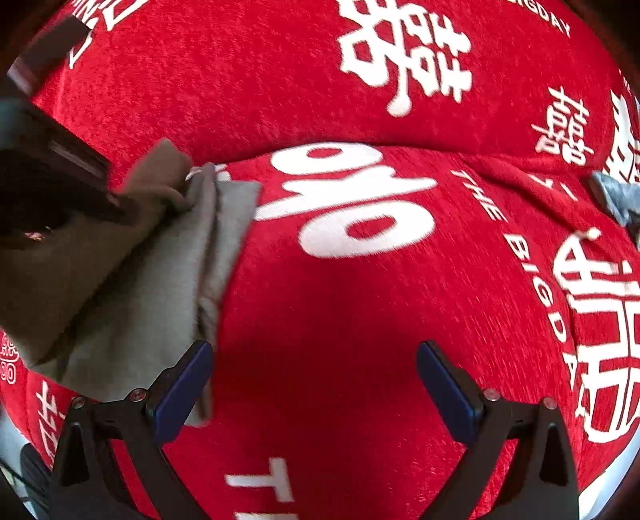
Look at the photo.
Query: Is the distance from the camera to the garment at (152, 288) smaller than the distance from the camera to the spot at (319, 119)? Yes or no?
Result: yes
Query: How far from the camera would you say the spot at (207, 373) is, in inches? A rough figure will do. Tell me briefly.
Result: The distance from the camera to the spot at (207, 373) is 4 inches.
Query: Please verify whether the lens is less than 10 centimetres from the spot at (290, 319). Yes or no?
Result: no
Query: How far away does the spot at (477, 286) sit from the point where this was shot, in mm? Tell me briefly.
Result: From the lens, the spot at (477, 286) is about 161 millimetres away.
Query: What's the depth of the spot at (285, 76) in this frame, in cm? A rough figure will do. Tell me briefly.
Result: The spot at (285, 76) sits 20 centimetres from the camera.
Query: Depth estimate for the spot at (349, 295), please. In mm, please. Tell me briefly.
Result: From where the picture was taken, the spot at (349, 295) is about 168 millimetres away.
